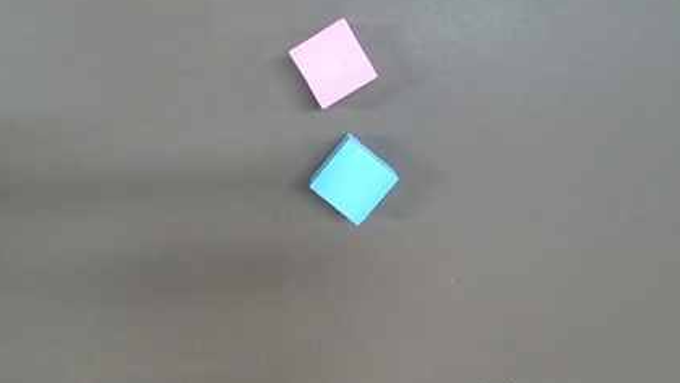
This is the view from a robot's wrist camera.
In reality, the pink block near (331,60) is 5.7 centimeters wide.
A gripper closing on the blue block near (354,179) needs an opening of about 6.2 centimeters.
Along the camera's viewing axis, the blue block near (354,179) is 58.9 centimeters out.
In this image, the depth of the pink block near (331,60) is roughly 57.2 centimeters.
